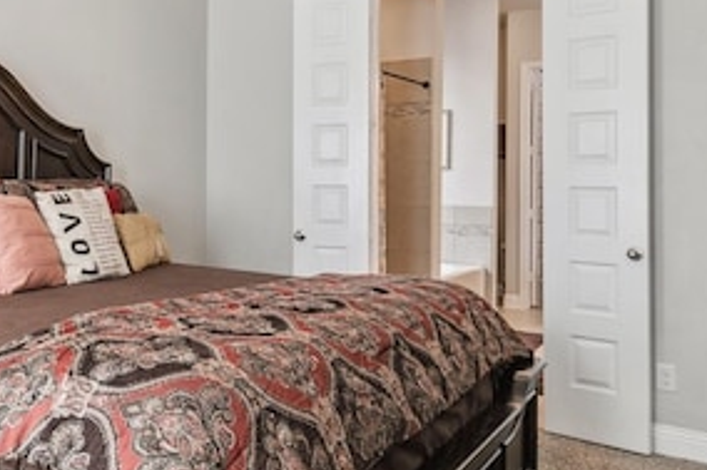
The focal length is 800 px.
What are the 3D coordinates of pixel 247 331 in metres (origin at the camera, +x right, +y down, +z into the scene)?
(-0.22, 0.20, 1.66)

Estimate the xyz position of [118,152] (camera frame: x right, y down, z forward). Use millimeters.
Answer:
(-1251, -437, 4074)

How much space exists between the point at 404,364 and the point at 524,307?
5666mm

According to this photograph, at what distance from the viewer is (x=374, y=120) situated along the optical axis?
434cm

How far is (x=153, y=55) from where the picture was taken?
4292mm

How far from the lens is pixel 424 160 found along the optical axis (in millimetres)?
5765

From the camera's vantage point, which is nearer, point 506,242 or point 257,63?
point 257,63

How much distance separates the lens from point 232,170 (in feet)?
15.5

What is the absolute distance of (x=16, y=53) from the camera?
3369 millimetres

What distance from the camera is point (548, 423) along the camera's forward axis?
4.01m

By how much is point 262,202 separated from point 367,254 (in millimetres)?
739

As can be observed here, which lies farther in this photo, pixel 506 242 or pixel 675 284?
pixel 506 242

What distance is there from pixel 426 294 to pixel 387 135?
366 cm

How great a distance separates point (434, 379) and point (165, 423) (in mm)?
962

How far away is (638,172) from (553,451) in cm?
126

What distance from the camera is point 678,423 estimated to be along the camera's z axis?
384cm

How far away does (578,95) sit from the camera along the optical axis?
12.6 feet

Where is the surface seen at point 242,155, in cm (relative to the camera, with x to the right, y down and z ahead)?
(-67, -48, 470)

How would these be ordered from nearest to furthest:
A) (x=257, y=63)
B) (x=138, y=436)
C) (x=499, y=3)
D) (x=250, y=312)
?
(x=138, y=436) → (x=250, y=312) → (x=257, y=63) → (x=499, y=3)

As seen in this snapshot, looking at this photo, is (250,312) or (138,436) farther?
(250,312)

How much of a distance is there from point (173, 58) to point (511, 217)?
406 cm

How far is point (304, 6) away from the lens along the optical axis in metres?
4.39

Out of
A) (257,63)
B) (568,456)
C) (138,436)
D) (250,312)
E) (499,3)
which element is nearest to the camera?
(138,436)
